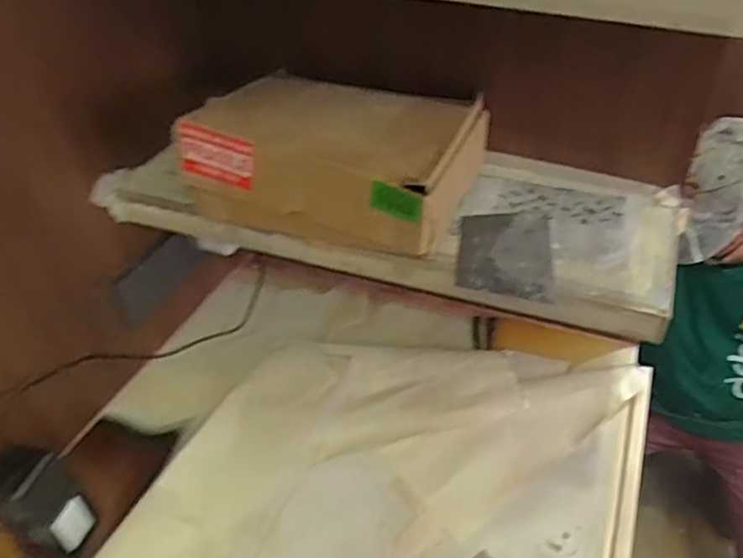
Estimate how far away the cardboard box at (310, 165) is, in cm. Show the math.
Edge pixels: (171, 131), (482, 165)
True size ≈ 33.7 cm
Size in the image = √((482 − 171)² + (165 − 131)²) = 313 px
Focal length ≈ 620 px
Distance from the camera = focal length × true size / size in the image = 620 × 33.7 / 313 = 66.8 cm
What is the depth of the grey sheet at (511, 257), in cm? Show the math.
Edge pixels: (454, 268), (553, 268)
True size ≈ 10.3 cm
Size in the image = 553 − 454 = 99 px
Distance from the camera = focal length × true size / size in the image = 620 × 10.3 / 99 = 64.5 cm
